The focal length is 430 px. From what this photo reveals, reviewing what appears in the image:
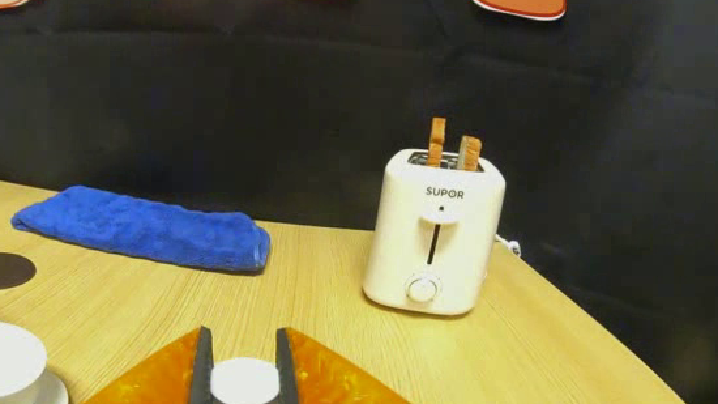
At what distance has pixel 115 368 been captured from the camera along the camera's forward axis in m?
0.264

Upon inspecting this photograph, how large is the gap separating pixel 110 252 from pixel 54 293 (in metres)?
0.131

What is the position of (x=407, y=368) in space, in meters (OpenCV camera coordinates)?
(0.052, 0.164, 0.342)

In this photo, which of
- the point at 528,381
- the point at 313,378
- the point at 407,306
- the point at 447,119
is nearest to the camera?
the point at 313,378

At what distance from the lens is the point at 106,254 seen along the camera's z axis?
0.452 metres

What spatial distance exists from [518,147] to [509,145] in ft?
0.052

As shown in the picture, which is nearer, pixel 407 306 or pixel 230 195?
pixel 407 306

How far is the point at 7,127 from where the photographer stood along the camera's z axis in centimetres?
54.2

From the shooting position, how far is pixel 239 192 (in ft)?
2.017

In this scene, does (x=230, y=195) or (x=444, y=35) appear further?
(x=230, y=195)

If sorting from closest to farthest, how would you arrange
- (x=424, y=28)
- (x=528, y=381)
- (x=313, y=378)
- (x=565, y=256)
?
(x=313, y=378)
(x=528, y=381)
(x=424, y=28)
(x=565, y=256)

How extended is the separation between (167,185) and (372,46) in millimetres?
392

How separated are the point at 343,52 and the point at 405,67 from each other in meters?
0.086

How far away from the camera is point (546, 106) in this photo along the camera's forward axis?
0.555 metres

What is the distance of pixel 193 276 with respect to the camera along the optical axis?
0.452 metres

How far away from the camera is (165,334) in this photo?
328mm

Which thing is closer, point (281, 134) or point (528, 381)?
point (528, 381)

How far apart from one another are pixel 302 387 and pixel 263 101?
504 mm

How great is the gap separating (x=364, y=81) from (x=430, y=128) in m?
0.118

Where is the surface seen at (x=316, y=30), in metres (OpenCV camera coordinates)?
(-0.047, -0.257, 0.513)

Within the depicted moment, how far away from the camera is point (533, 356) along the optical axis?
365mm

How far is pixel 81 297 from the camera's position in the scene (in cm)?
34.6

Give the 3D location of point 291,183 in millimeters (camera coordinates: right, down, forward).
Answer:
(-99, -30, 611)
